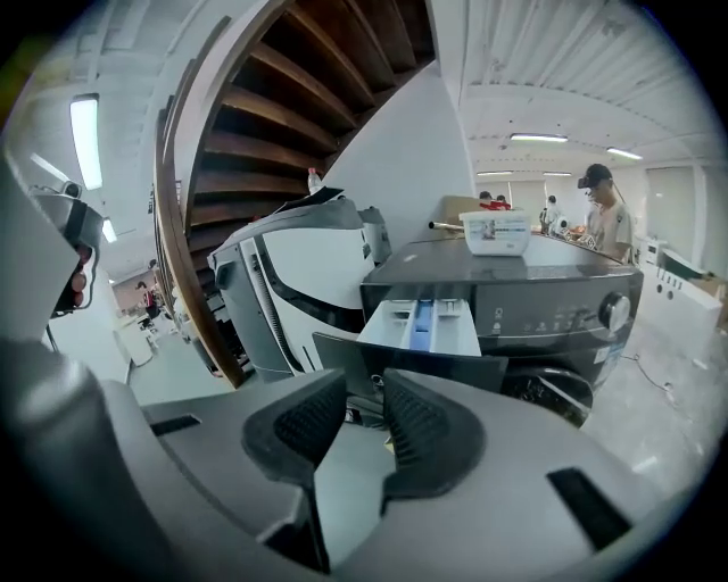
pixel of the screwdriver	Not in this picture
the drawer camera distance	26.5 centimetres
